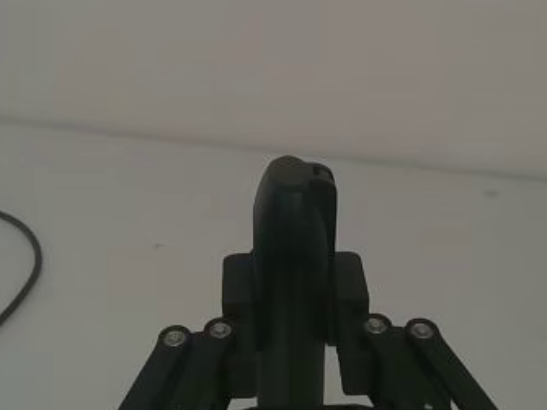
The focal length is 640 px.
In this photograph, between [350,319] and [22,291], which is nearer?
[350,319]

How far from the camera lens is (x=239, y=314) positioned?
6.08 inches

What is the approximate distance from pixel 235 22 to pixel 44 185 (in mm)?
213

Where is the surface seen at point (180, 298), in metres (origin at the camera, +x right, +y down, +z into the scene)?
(-0.054, 0.053, 0.375)

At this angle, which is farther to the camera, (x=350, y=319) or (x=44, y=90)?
(x=44, y=90)

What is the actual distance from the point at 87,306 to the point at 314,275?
24.7cm

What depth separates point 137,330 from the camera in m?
0.353

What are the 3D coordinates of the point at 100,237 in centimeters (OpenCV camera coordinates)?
(-11.3, 2.1, 42.1)

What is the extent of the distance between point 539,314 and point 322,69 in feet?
0.918

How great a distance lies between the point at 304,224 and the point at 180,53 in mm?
460

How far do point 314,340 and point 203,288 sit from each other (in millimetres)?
236

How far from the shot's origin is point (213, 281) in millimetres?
391

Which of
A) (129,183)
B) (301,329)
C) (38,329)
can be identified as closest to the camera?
(301,329)

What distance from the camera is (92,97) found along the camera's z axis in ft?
2.014

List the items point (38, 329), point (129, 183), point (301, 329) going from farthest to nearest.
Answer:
1. point (129, 183)
2. point (38, 329)
3. point (301, 329)

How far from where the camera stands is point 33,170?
49.6cm

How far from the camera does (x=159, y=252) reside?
1.341 feet

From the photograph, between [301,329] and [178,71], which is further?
[178,71]

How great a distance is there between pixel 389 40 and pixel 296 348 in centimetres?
43.8

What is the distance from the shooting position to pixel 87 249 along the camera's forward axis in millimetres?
411

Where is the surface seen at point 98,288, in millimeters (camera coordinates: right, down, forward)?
(-102, 48, 379)

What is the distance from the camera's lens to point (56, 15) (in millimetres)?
568

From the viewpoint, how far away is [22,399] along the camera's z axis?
31.6 cm
